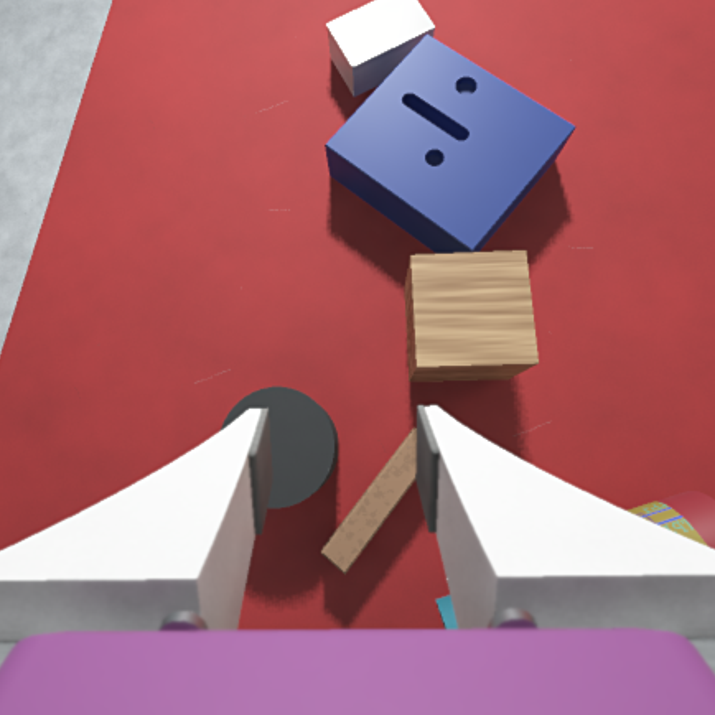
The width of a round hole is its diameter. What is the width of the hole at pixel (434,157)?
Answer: 1 centimetre.
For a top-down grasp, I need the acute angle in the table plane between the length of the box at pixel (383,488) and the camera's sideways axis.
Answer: 52 deg.
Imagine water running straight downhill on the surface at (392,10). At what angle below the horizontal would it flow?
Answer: 0 deg.
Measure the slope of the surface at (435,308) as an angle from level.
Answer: 0 deg.
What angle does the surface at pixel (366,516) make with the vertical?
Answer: 90 deg.
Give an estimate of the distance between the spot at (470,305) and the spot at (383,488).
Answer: 9 centimetres.
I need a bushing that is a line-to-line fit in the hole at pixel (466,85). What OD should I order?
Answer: 1 centimetre.
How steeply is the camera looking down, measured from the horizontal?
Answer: 80 deg.
